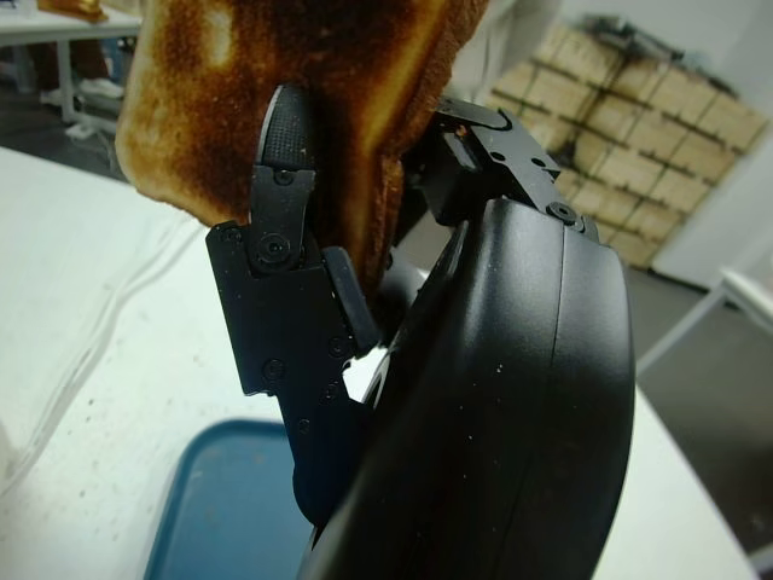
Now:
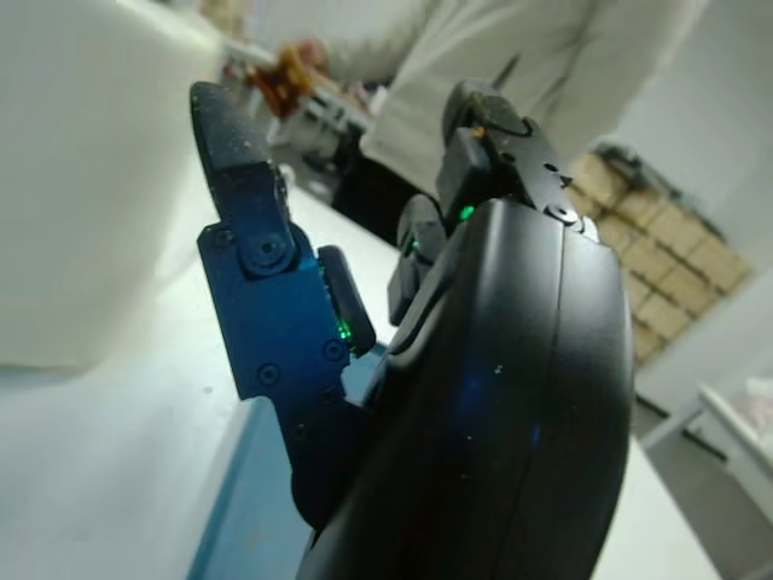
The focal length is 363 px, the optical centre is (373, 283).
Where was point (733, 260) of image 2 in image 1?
[748, 115]
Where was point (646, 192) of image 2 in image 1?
[644, 62]
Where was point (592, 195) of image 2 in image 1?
[586, 77]
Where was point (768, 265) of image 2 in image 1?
out of view
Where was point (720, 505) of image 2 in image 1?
[759, 368]
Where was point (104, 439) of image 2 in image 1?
out of view
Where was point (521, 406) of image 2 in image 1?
on the gripper
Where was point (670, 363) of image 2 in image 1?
[693, 238]
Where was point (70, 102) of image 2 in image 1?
out of view
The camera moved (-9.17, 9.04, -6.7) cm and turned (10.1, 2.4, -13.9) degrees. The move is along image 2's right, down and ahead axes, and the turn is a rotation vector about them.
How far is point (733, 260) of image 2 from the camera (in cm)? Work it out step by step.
Match in image 1: (748, 115)
Lens distortion: too large to triangulate
Depth ≈ 243.1 cm
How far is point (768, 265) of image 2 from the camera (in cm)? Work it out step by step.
Match in image 1: out of view, so can't triangulate
Depth ≈ 241.0 cm
